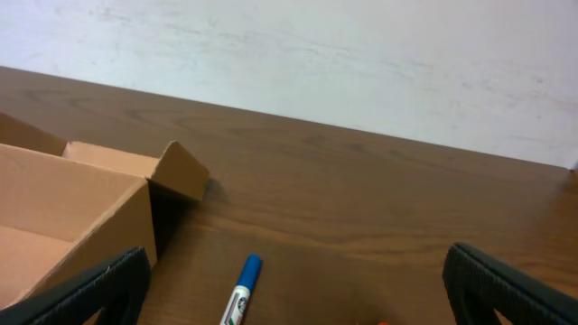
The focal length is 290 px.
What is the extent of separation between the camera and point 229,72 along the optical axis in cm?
57.7

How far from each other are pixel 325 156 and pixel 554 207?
38.7 centimetres

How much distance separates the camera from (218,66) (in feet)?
1.879

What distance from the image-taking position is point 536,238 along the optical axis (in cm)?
40.2

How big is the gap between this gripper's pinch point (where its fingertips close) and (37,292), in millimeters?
137

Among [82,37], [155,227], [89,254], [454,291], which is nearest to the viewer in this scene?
[454,291]

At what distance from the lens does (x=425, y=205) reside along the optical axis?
16.92 inches

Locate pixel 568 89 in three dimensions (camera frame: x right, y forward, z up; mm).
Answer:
(533, 550, 135)

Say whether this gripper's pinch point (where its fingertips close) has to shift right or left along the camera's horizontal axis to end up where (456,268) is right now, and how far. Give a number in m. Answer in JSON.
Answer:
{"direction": "right", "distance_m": 0.050}

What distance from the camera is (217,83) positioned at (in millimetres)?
590

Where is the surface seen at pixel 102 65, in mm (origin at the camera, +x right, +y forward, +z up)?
(-375, 593, 196)

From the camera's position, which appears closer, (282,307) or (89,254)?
(89,254)

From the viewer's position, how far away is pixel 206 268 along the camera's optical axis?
285 millimetres

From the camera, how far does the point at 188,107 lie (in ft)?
1.944

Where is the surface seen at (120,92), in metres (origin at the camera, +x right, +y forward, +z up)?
(-0.345, 0.605, 0.143)

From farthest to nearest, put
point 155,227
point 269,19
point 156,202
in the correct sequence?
point 269,19 → point 156,202 → point 155,227

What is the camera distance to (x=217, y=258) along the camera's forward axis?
297 millimetres

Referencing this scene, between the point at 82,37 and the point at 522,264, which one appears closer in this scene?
the point at 522,264

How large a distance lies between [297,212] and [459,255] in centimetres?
29.6

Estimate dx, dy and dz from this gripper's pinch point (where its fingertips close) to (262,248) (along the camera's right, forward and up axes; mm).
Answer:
(-26, 222, -60)

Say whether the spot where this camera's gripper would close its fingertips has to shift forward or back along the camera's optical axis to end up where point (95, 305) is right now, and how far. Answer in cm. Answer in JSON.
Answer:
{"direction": "back", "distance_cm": 2.4}

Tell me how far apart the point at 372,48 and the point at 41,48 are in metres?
0.660

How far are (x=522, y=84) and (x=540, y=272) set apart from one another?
1.227 ft

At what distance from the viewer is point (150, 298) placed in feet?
0.826

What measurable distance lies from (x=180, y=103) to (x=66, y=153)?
26.4cm

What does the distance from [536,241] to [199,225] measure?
17.56 inches

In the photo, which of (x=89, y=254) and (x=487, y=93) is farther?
(x=487, y=93)
